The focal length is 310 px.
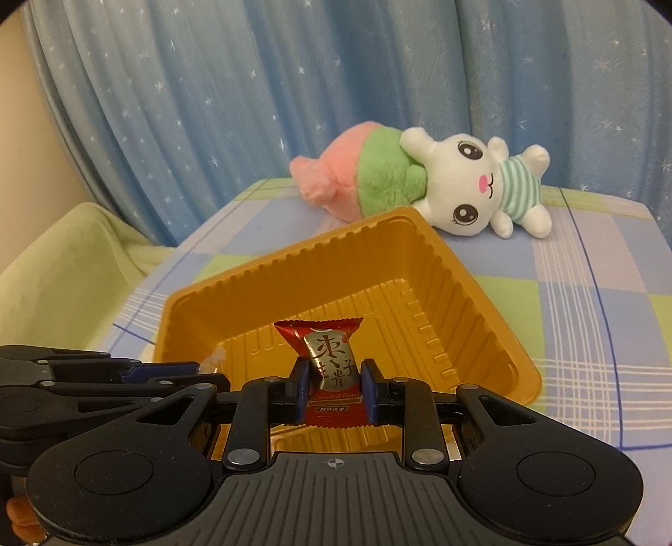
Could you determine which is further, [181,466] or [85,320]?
[85,320]

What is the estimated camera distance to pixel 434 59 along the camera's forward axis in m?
0.364

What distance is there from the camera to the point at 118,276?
3.524ft

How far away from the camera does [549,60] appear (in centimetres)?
33.0

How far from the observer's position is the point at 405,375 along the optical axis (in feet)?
0.809

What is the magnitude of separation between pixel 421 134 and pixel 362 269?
7.00 inches

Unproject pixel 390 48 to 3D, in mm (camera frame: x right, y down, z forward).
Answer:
(106, -468, 468)

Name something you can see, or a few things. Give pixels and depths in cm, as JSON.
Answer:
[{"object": "plush toy", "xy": [423, 188], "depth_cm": 34.5}, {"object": "red candy", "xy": [331, 361], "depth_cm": 12.7}, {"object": "checked tablecloth", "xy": [589, 310], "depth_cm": 23.4}]

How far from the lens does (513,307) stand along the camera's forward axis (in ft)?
0.878

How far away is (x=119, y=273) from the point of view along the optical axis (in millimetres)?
1076

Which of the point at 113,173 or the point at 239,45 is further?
the point at 113,173

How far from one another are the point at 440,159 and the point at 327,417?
30.1cm

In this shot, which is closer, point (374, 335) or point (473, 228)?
point (374, 335)

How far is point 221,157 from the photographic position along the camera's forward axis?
0.752m

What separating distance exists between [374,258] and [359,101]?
16.79 inches

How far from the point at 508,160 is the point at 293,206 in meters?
0.354

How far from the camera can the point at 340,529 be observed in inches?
1.52

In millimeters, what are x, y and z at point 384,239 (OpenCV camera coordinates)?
(48, -49, 300)
